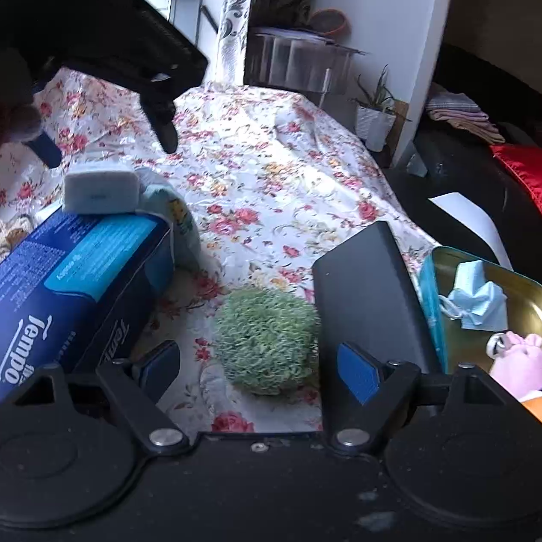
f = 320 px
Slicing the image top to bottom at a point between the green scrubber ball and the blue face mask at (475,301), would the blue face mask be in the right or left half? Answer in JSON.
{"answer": "right"}
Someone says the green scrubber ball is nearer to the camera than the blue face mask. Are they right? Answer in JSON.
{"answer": "yes"}
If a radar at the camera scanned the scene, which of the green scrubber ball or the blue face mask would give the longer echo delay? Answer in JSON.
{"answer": "the blue face mask"}
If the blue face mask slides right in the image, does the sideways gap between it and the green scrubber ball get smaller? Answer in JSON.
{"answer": "no"}
